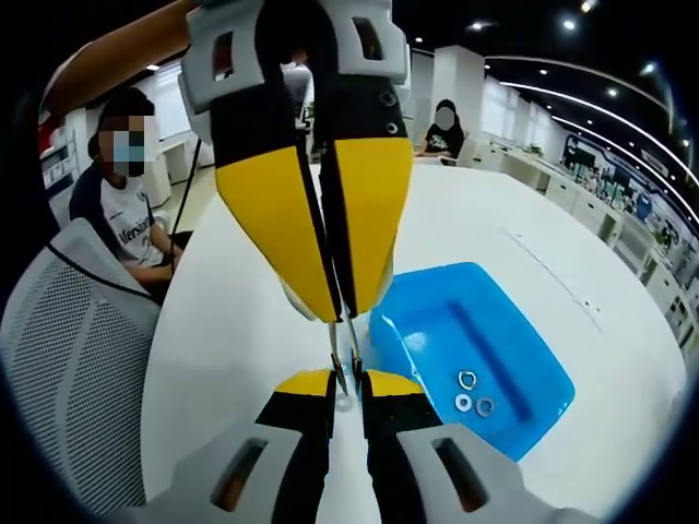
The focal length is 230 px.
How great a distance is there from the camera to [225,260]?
0.901 ft

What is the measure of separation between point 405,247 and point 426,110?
432.2cm

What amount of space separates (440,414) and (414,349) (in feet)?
0.21

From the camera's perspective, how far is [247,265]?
0.27 m

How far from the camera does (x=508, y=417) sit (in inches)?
5.02

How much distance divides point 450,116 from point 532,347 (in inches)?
90.29

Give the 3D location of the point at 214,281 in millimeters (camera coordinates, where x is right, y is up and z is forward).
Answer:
(-165, -17, 243)

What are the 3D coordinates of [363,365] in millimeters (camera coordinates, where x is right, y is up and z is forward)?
(9, -80, 178)

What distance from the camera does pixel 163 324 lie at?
18.4cm

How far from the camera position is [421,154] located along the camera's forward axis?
1996 millimetres

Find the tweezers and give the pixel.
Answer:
(335, 358)

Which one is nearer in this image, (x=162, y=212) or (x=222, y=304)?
(x=222, y=304)

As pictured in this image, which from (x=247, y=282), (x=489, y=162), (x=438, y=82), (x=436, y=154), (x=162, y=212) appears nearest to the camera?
(x=247, y=282)

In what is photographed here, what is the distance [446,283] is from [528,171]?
133.89 inches

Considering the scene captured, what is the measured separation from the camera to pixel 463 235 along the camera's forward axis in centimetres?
35.4

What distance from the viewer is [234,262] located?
0.27 meters

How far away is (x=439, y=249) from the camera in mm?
317

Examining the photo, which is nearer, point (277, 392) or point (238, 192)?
point (238, 192)
